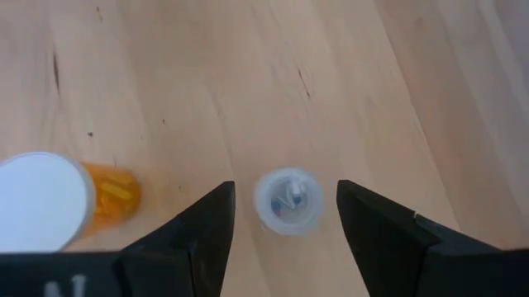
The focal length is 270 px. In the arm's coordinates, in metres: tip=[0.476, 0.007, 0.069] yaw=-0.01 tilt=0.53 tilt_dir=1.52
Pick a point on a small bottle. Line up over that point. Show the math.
Small bottle: pixel (289, 192)
Where the gripper would land: (285, 194)
Error right in the image ≈ 0.001 m
Error up in the image ≈ 0.001 m
Image right, in the arm's axes = (cos(yaw), sin(yaw)) = (cos(-0.01), sin(-0.01)) = (1.000, -0.010)
Image up, in the arm's axes = (-sin(yaw), cos(yaw)) = (0.010, 1.000)
Move = error right × image right + error up × image up = 0.001 × (1.000, -0.010) + 0.001 × (0.010, 1.000) = (0.001, 0.001) m
Target = tip + move = (0.476, 0.007) + (0.001, 0.001) = (0.477, 0.008) m
Distance to move = √(0.001² + 0.001²) = 0.001 m
Lined up before moving (within 0.02 m)? 0.001 < 0.02, so yes
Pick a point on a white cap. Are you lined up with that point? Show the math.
White cap: pixel (46, 184)
Where the gripper would land: (285, 194)
Error right in the image ≈ -0.101 m
Error up in the image ≈ 0.004 m
Image right, in the arm's axes = (cos(yaw), sin(yaw)) = (cos(-0.01), sin(-0.01)) = (1.000, -0.010)
Image up, in the arm's axes = (-sin(yaw), cos(yaw)) = (0.010, 1.000)
Move = error right × image right + error up × image up = -0.101 × (1.000, -0.010) + 0.004 × (0.010, 1.000) = (-0.101, 0.005) m
Target = tip + move = (0.476, 0.007) + (-0.101, 0.005) = (0.375, 0.012) m
Distance to move = √((-0.101)² + 0.005²) = 0.101 m
Lined up (within 0.02 m)? 0.101 ≥ 0.02, so no
